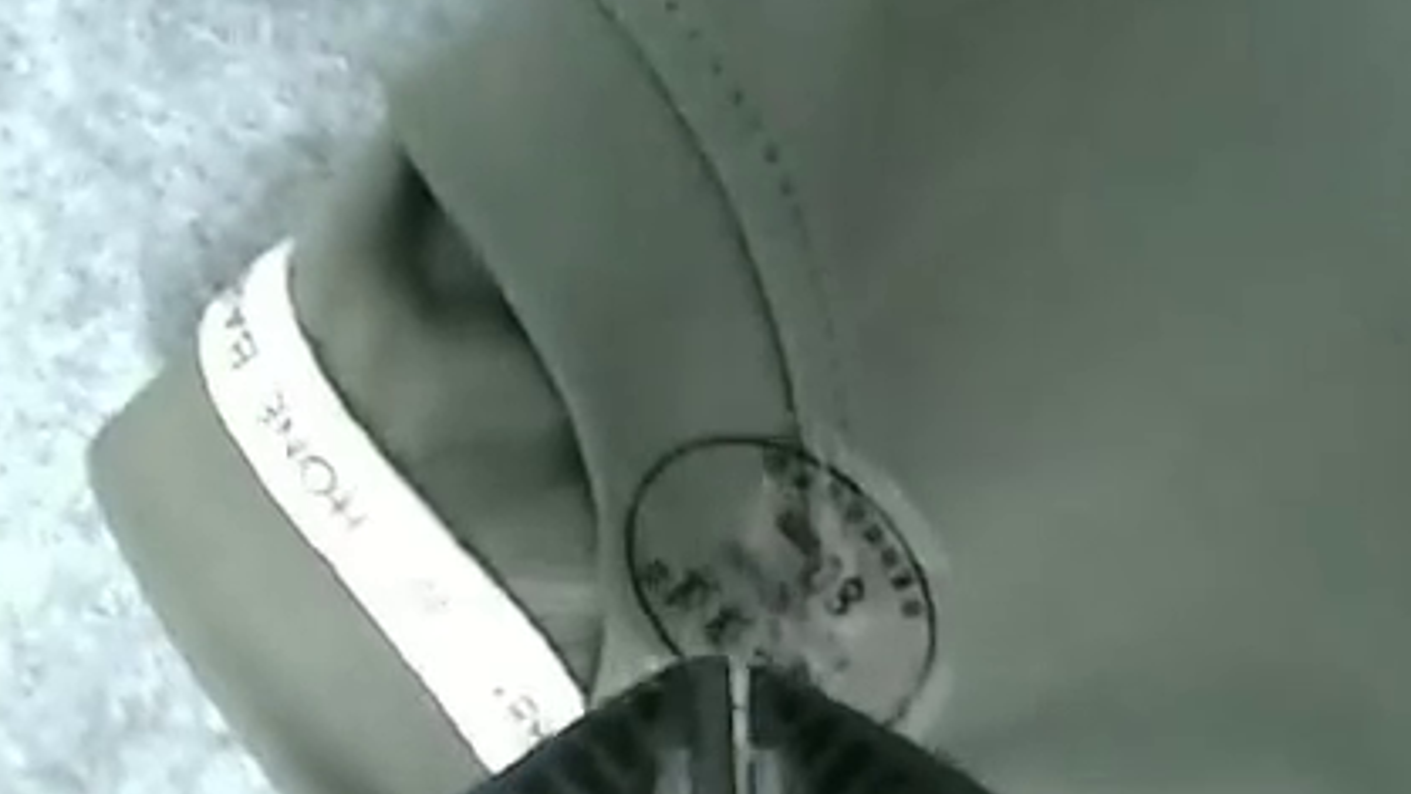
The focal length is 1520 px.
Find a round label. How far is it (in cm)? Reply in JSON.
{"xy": [764, 559], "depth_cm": 13.5}
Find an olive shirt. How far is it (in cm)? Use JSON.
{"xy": [1169, 228], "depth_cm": 12.6}
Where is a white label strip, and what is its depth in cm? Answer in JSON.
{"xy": [457, 626], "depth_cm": 13.3}
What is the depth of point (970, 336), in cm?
13.0
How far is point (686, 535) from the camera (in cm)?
13.4
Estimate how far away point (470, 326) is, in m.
0.130
